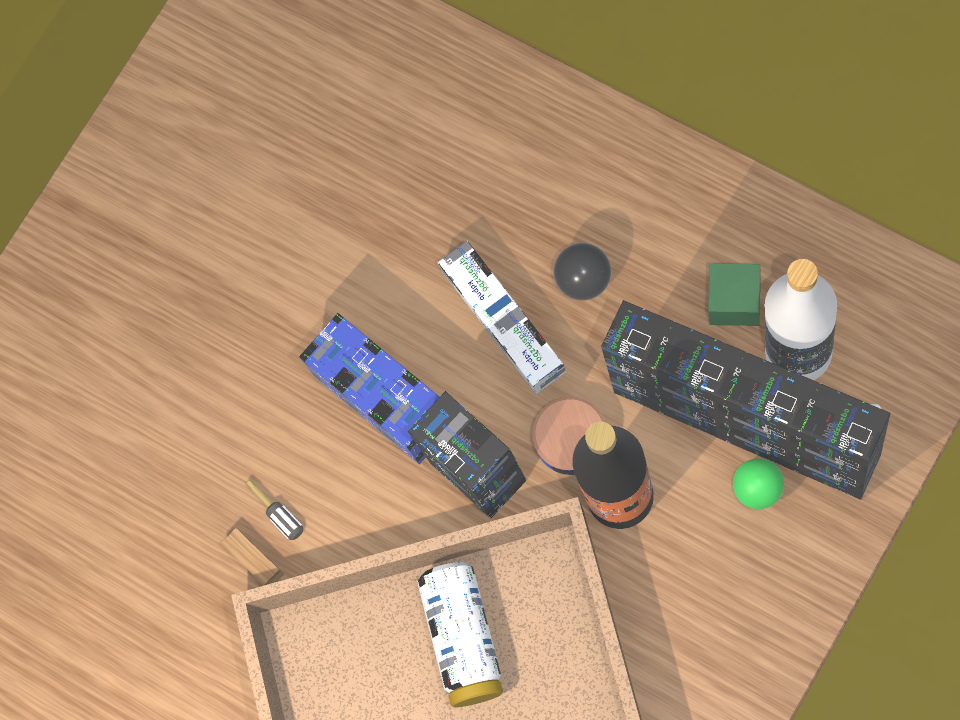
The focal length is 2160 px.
camera depth of the can at (563, 431): 2.44 metres
distance between the box at (369, 382) and point (881, 500): 0.59 metres
measured depth of the bottle at (800, 321): 2.25 metres
the box at (369, 382) camera distance: 2.42 metres
camera-to-point (221, 126) distance: 2.63 metres
